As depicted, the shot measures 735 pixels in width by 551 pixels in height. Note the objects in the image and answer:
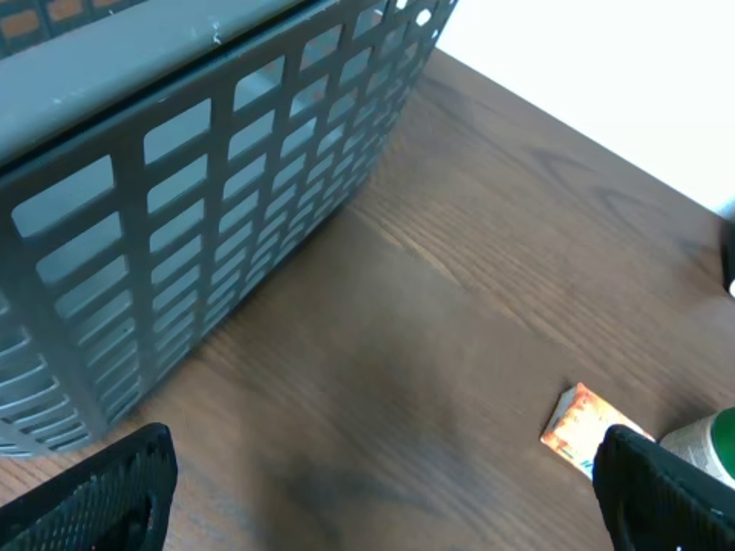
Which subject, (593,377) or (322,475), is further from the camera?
(593,377)

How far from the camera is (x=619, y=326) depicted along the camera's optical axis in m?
0.46

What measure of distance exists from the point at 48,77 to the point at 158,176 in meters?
0.07

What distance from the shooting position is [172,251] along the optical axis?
19.7cm

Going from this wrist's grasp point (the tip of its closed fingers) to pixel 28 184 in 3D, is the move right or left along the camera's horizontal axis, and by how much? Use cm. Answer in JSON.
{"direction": "left", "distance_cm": 6.5}

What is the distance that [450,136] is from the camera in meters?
0.55

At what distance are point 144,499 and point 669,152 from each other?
67.3 cm

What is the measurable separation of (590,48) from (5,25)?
549mm

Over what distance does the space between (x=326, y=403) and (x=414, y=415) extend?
0.07 metres

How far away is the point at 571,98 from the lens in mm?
603

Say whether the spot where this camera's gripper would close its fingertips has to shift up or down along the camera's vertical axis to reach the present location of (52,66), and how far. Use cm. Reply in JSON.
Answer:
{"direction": "up", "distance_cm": 6.9}

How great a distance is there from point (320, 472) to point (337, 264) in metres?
0.17

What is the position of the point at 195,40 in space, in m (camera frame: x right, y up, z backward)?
(-0.036, 0.049, -0.104)

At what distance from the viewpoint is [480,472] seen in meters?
0.35

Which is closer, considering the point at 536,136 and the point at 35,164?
the point at 35,164

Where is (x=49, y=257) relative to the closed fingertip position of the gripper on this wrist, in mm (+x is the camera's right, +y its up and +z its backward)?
(-94, 39, -50)

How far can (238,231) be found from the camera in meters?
0.26

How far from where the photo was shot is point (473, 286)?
0.44m

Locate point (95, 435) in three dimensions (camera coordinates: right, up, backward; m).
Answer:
(-0.151, -0.089, -0.278)

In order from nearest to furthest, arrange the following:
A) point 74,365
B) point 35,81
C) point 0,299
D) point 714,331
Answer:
point 35,81, point 0,299, point 74,365, point 714,331

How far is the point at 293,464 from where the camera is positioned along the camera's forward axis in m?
0.32

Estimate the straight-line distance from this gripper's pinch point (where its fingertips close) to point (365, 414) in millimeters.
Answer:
267

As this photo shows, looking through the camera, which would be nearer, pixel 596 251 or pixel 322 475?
pixel 322 475

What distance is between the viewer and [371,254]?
0.43 m

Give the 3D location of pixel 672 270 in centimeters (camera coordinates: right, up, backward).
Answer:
(33.4, 0.6, -52.9)

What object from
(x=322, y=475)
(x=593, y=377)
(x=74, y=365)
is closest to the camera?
(x=74, y=365)

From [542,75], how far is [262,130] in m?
0.50
